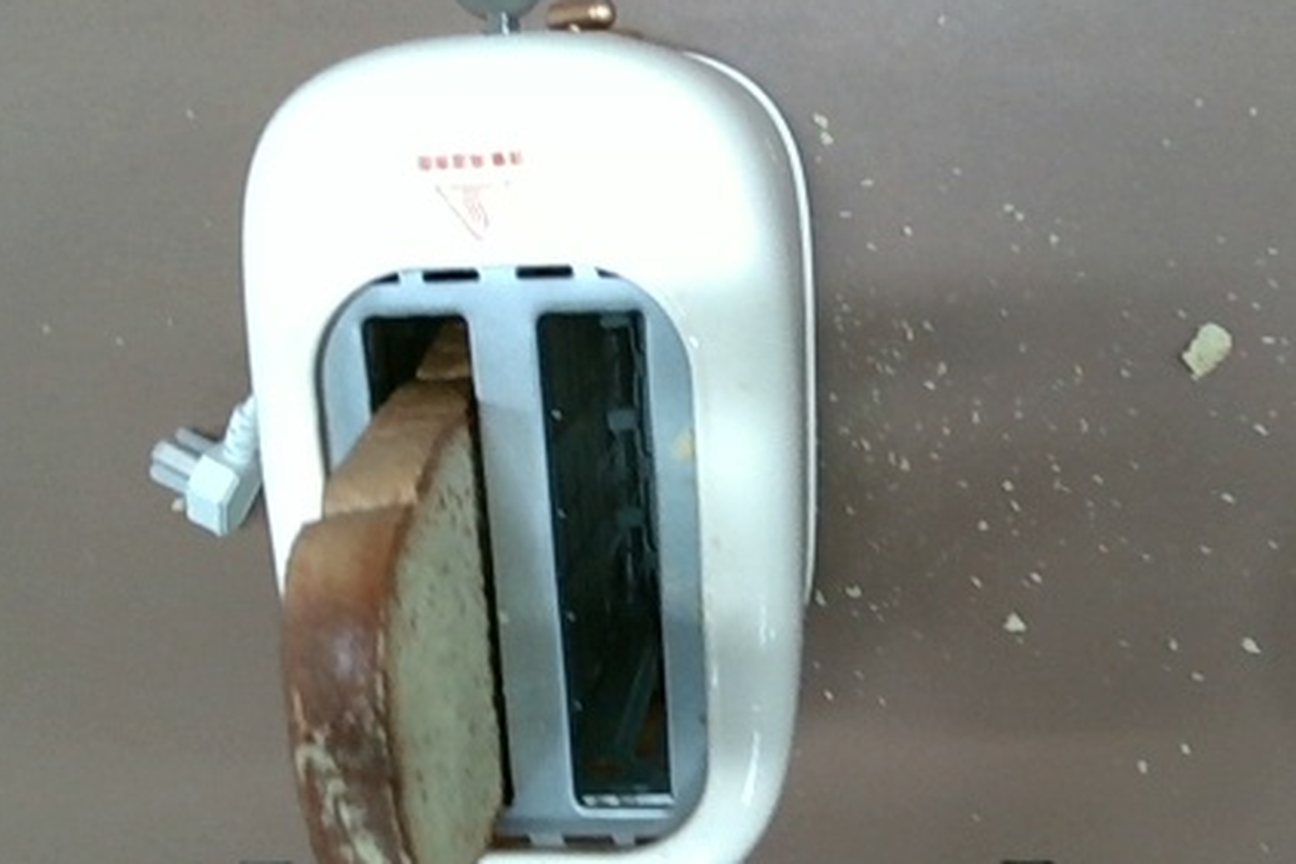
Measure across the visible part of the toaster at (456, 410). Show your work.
Real span ~ 13.3 cm
Endpoints: (255, 410), (813, 410)
Apparent span = 813 - 255 = 558 px
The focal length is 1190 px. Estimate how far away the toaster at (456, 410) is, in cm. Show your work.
Depth = focal length * real span / apparent span = 1190 * 13.3 / 558 = 28.4 cm
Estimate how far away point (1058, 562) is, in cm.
44.3
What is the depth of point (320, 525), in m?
0.227
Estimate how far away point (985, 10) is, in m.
0.397
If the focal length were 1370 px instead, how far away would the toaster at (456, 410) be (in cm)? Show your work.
Depth = focal length * real span / apparent span = 1370 * 13.3 / 558 = 32.7 cm
